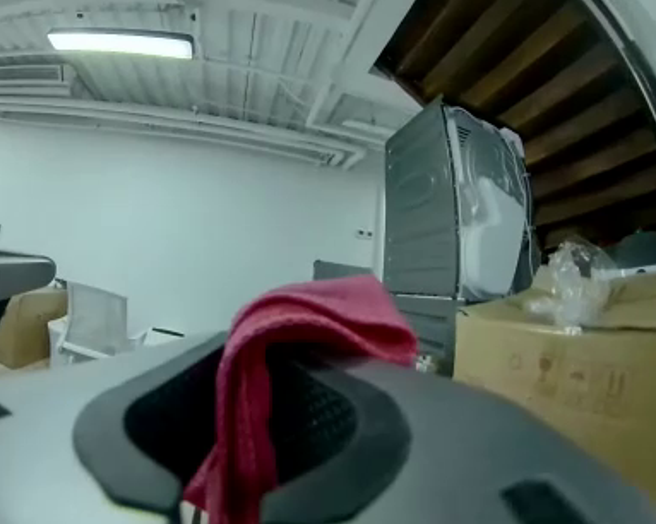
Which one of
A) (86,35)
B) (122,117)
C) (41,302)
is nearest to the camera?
(86,35)

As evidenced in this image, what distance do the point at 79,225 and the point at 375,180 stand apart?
350.0cm

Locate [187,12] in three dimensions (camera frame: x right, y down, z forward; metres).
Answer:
(-0.870, -1.731, 1.091)

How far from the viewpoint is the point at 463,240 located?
961 millimetres

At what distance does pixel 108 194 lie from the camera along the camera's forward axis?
6.576ft

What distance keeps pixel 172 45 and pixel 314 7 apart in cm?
97.5

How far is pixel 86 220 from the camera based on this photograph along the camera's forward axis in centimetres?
190.3

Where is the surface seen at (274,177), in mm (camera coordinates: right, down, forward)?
(-566, -937, 2721)

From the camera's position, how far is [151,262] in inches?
85.80

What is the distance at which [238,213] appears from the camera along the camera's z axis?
8.368 ft

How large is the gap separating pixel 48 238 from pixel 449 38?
157.49 inches

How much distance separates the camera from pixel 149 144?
85.81 inches

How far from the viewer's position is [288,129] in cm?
251.5

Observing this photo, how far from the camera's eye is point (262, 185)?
2663 millimetres

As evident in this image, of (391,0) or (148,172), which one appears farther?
(148,172)

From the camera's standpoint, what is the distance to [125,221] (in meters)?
2.08

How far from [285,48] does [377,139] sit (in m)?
1.26

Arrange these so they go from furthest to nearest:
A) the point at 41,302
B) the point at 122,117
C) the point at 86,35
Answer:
the point at 122,117 → the point at 41,302 → the point at 86,35

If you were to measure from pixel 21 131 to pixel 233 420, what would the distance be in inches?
167.77

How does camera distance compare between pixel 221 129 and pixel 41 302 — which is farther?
pixel 221 129

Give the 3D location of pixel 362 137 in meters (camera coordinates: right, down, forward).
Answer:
(0.384, -1.195, 2.408)

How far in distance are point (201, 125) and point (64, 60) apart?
1645 mm

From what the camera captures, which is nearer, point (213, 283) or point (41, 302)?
point (41, 302)
